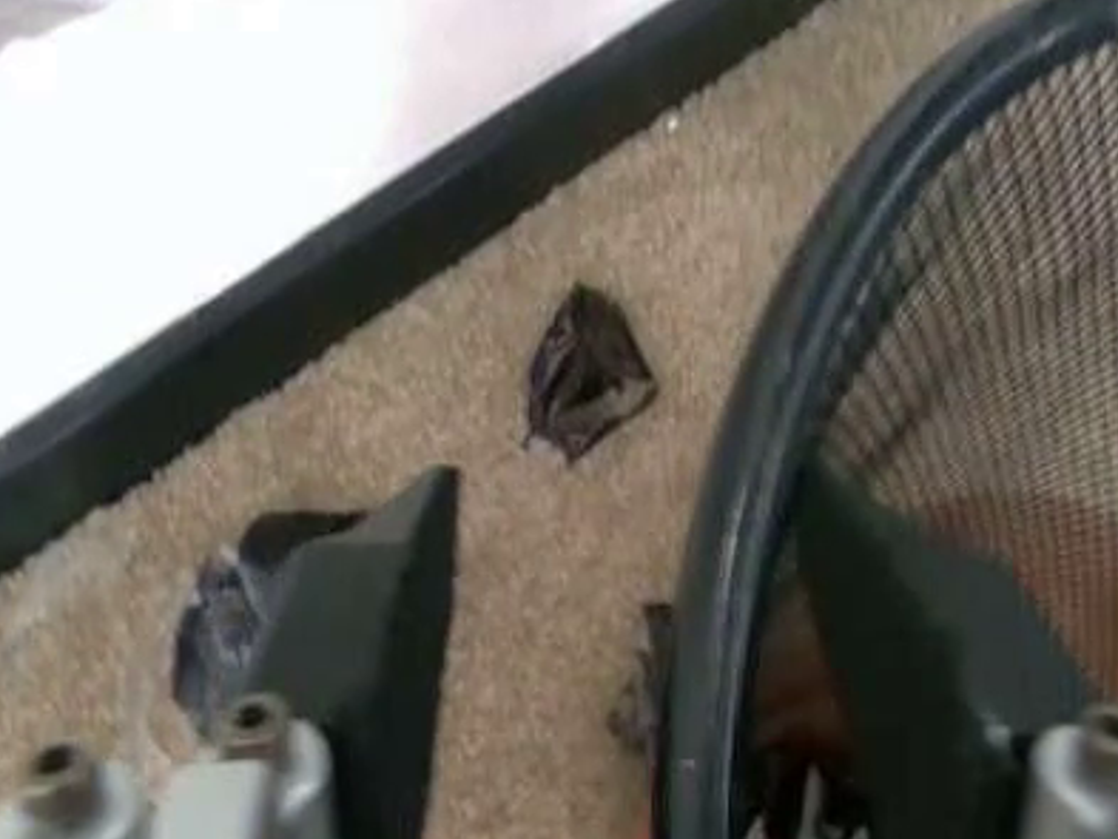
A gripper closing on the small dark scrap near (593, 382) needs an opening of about 5.0 centimeters.
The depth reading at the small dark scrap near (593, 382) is 39.1 centimeters.
